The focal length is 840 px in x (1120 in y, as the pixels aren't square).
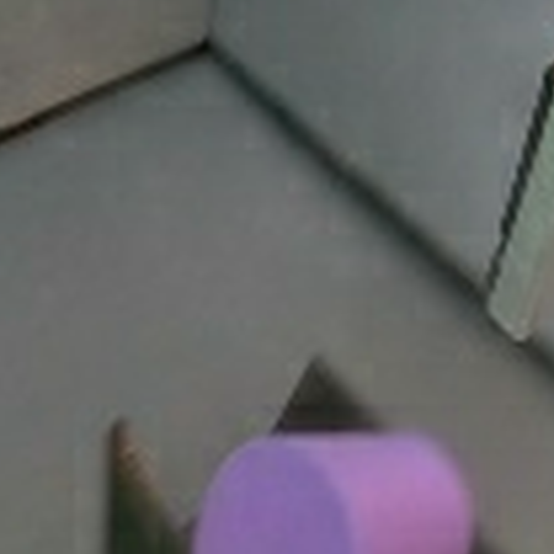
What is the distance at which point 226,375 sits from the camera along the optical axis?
1.230 feet

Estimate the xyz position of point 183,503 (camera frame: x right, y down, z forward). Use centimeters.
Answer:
(-3.7, 6.7, 33.3)

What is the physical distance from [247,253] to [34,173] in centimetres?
11.7

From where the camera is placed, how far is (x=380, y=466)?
0.812 ft

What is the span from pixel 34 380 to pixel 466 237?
0.724ft

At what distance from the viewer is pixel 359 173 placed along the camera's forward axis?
46.6cm

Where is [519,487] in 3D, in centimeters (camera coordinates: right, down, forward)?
(10.5, 6.8, 36.5)

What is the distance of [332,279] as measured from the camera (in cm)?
42.5

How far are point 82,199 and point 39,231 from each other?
1.14 inches

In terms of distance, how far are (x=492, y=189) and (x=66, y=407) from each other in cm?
22.8

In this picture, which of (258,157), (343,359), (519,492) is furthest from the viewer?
(258,157)

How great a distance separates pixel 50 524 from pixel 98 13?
0.800 feet

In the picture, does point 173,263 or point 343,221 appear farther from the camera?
point 343,221

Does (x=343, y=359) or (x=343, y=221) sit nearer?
(x=343, y=359)

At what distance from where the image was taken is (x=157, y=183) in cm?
44.5

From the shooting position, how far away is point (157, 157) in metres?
0.46

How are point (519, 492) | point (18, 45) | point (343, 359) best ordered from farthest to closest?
1. point (18, 45)
2. point (343, 359)
3. point (519, 492)

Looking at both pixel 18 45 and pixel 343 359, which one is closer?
pixel 343 359

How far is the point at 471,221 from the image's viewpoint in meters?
0.43

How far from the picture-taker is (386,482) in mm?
243

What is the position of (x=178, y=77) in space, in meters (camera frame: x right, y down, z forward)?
(-0.060, -0.092, 0.509)

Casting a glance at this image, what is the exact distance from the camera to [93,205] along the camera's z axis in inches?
16.82

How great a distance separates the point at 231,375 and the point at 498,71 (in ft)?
0.63
